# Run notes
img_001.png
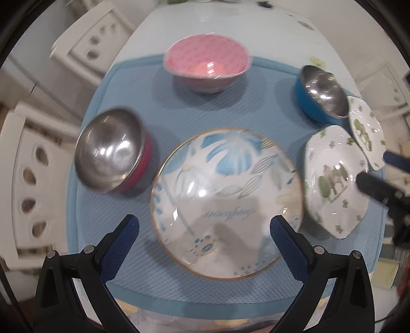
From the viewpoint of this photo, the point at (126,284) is 0.197 meters away.
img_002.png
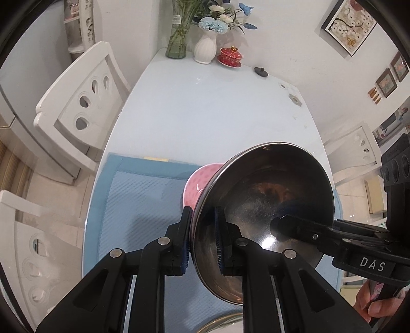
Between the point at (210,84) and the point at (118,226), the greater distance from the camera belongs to the point at (210,84).
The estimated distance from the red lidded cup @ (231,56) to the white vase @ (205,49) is 0.105 meters.
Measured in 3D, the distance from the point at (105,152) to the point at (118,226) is 0.169 meters.
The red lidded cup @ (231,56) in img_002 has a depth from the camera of 0.491 meters.
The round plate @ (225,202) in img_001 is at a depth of 0.194 meters.
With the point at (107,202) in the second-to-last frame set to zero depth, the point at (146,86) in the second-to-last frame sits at 0.045 meters.
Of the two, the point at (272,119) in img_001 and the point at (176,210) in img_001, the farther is the point at (272,119) in img_001.
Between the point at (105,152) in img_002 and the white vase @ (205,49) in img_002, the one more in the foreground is the point at (105,152) in img_002.
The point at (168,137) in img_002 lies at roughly 0.363 meters from the camera.
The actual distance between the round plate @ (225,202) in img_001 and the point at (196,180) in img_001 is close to 0.047 meters.
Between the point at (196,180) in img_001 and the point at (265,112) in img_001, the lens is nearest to the point at (196,180) in img_001.
